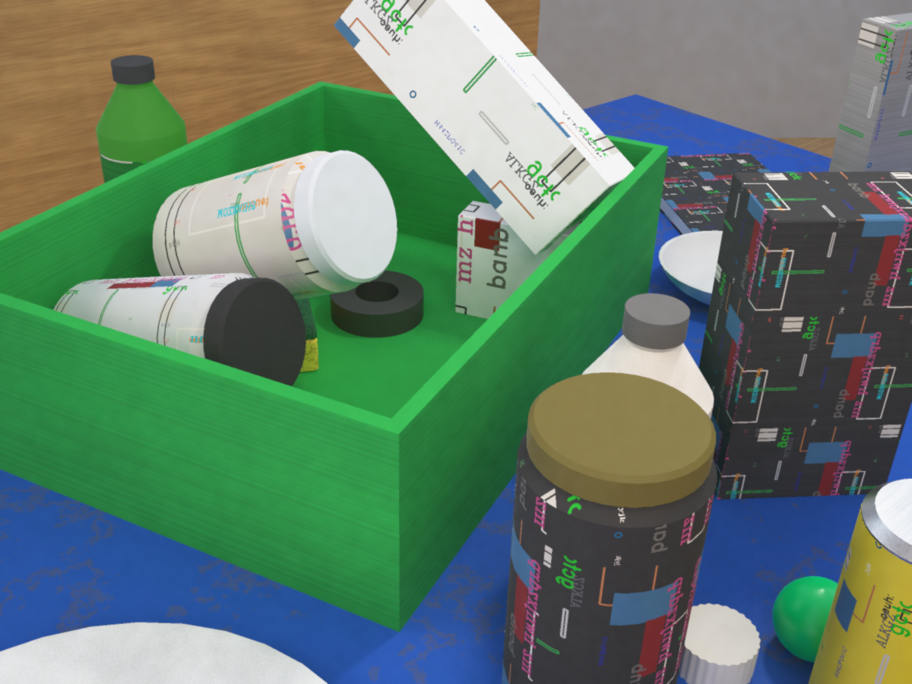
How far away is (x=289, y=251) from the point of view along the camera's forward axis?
0.595 meters

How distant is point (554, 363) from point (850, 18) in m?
3.337

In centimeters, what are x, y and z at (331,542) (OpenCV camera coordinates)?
(-6.0, 9.6, 49.7)

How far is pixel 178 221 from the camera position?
2.116 ft

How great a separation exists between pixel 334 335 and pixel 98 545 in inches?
9.51

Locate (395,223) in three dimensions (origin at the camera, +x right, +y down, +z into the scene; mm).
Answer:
(-38, -74, 644)

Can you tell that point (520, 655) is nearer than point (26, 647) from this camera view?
Yes

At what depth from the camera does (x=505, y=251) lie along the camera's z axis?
2.395ft

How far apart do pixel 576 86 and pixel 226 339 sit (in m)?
3.152

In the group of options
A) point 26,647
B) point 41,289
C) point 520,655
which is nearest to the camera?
point 520,655

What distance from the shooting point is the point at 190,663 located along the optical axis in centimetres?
46.7

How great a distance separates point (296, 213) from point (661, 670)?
0.318 meters

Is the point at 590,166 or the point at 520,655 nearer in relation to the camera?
the point at 520,655

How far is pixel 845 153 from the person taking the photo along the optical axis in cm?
89.2

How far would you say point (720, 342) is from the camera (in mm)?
586

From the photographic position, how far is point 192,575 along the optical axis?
1.755 feet

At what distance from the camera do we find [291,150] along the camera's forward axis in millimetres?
835
